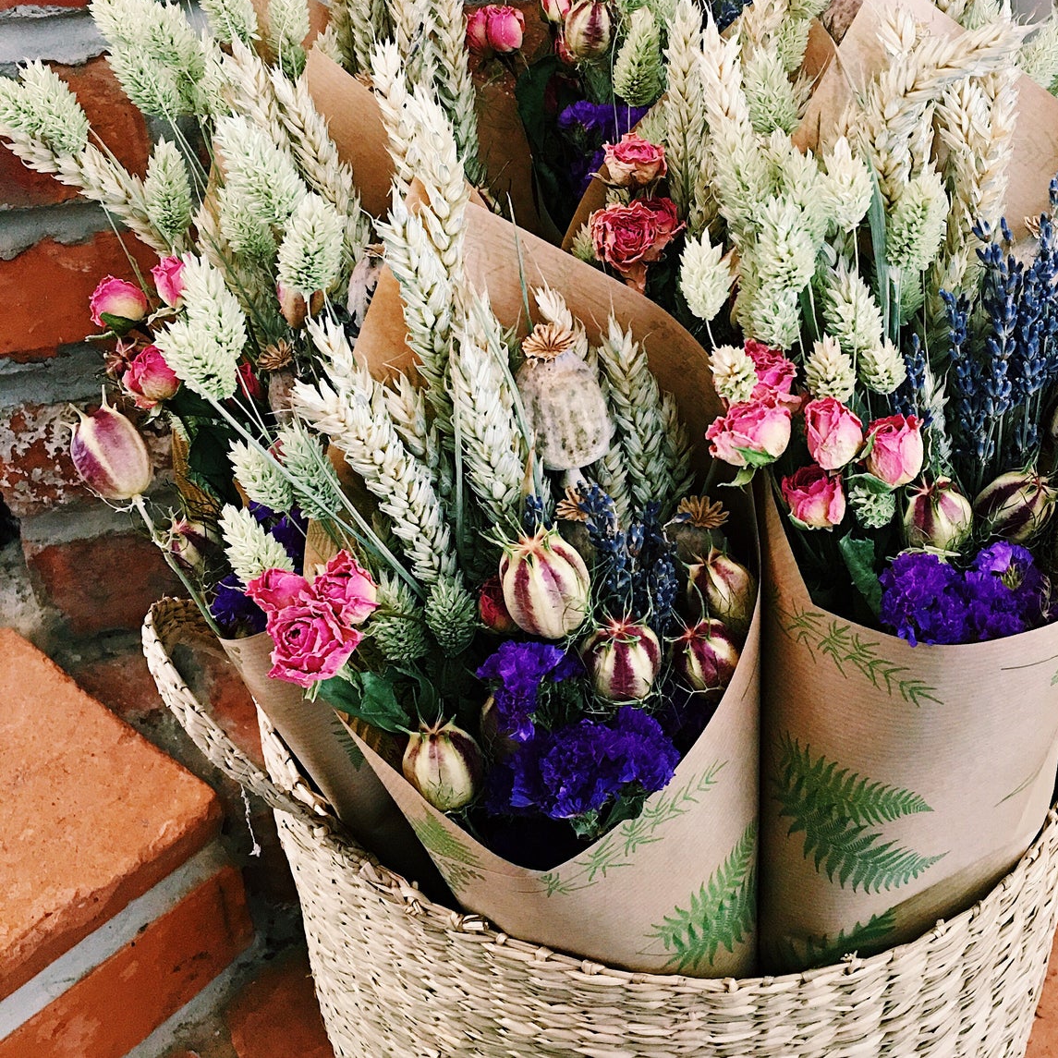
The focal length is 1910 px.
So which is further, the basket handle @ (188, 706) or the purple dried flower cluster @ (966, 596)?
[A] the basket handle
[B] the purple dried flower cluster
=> A
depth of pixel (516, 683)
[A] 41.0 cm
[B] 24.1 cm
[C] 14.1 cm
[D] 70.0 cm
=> D
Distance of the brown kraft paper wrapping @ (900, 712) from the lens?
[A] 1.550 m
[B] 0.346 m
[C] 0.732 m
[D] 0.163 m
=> C
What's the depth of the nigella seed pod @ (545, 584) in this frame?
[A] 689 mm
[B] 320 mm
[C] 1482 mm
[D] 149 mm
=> A
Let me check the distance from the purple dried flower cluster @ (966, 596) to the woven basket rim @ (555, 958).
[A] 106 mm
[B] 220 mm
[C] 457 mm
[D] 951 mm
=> B
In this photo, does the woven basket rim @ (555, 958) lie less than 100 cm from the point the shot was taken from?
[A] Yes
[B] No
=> A
